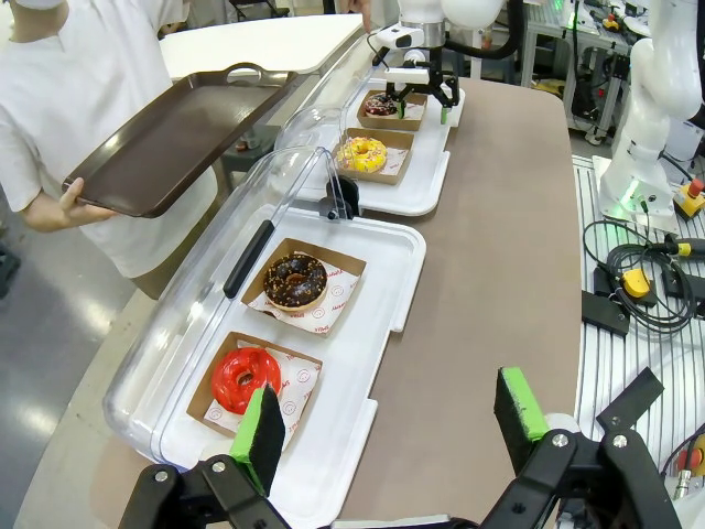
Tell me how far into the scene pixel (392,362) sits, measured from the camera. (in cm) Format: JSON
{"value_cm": 51}
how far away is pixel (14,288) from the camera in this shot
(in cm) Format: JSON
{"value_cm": 191}
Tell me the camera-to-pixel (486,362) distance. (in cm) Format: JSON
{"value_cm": 50}
